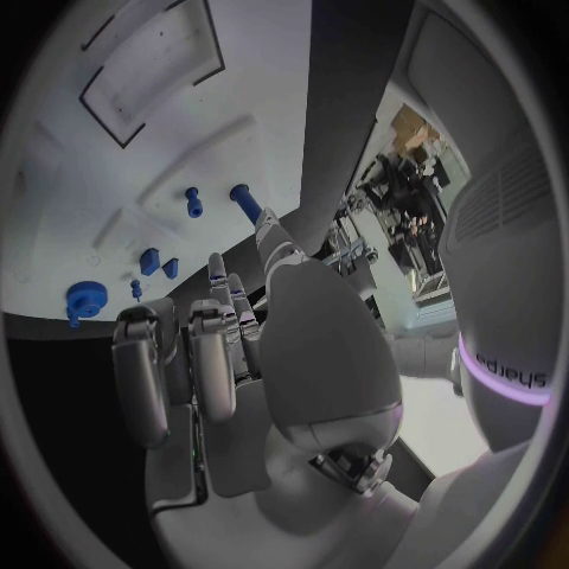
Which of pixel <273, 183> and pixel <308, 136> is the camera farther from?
Pixel <273, 183> is more distant.
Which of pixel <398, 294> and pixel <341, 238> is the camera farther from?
Pixel <398, 294> is more distant.
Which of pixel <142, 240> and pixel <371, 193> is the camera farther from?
Pixel <371, 193> is more distant.
